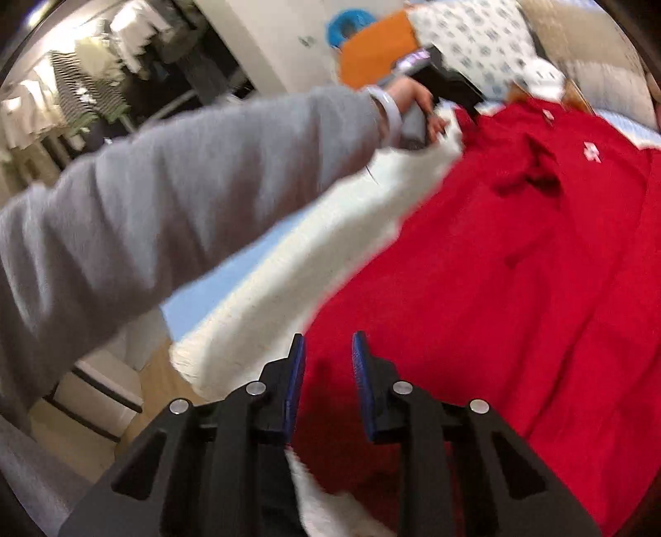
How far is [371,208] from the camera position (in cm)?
34.1

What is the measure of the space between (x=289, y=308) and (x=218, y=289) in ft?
0.607

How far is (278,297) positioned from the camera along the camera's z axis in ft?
0.995

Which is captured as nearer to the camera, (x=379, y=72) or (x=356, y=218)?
(x=356, y=218)

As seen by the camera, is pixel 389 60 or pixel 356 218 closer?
pixel 356 218

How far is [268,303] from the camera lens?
0.996 ft

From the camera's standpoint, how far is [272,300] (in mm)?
305

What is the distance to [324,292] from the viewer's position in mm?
270

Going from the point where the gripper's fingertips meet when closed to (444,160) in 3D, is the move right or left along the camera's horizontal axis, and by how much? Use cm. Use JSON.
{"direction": "right", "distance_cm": 18.5}

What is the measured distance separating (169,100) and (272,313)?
2.777 meters

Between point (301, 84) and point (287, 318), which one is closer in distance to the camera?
point (287, 318)

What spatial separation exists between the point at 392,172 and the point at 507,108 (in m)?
0.265

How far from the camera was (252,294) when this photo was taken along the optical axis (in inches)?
13.17

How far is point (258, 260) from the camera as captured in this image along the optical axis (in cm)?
39.2

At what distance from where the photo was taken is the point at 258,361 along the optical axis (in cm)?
24.6

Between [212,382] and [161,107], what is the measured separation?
2.781 m

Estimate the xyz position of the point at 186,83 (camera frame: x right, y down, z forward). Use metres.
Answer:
(-1.494, -1.971, 1.732)

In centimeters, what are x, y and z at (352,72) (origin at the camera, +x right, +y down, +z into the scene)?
(9.3, -92.4, 88.2)

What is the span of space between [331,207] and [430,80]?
9.68 inches

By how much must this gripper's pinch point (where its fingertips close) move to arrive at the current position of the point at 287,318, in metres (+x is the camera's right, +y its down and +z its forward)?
(-0.049, 0.011, 0.142)

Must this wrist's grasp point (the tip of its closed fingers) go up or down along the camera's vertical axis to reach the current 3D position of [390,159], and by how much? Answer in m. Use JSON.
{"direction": "up", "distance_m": 0.252}

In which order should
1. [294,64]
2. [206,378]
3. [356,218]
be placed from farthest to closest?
1. [294,64]
2. [356,218]
3. [206,378]

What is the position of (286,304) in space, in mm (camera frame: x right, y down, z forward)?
(-51, 34, 288)

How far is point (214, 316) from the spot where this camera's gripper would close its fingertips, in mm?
271

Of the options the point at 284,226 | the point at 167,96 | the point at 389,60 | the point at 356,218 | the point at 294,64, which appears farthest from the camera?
the point at 167,96

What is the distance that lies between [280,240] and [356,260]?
0.549 feet

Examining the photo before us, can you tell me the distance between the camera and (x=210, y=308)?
367 mm
